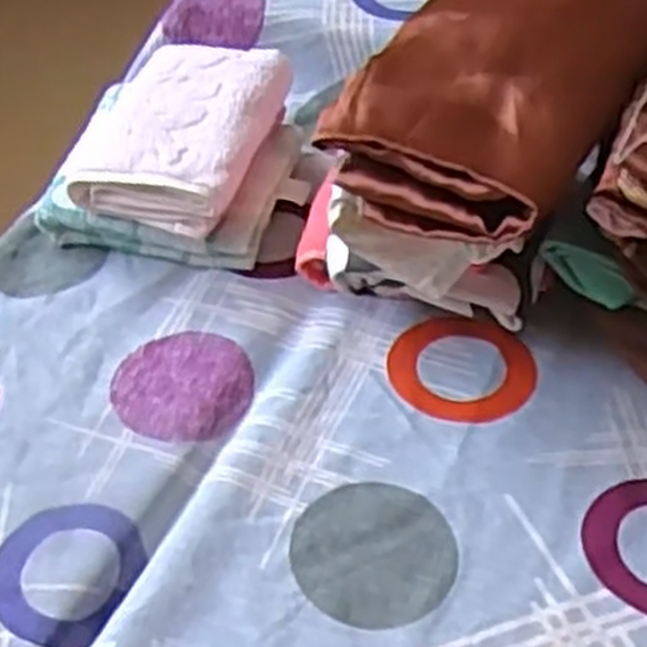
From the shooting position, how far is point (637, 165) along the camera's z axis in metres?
0.53

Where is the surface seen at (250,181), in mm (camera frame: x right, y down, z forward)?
(-53, -104, 748)

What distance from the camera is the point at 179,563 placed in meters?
0.58

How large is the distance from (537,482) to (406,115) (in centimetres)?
23.1

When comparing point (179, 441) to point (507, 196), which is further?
point (179, 441)

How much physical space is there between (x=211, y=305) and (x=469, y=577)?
26.7 cm

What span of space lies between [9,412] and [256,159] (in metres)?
0.26

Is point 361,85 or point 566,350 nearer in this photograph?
point 361,85

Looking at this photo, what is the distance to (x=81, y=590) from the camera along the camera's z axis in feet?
1.90

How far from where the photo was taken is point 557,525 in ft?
1.95

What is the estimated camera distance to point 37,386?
675 mm

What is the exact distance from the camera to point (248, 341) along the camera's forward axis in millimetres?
695

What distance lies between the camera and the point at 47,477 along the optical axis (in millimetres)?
631

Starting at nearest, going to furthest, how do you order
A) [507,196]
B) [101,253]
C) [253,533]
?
1. [507,196]
2. [253,533]
3. [101,253]

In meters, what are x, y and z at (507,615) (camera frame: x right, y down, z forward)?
(0.101, 0.160, 0.557)

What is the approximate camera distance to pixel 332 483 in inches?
24.23

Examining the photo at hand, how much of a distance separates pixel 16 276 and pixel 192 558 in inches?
10.92

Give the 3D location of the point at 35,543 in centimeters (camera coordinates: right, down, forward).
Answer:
(-17.1, 13.1, 59.8)

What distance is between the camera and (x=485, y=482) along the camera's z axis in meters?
0.61

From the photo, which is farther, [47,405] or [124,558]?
[47,405]

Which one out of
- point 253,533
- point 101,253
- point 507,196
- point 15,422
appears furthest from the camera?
point 101,253

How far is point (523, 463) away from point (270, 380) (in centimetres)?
17.2

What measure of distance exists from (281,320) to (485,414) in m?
0.16
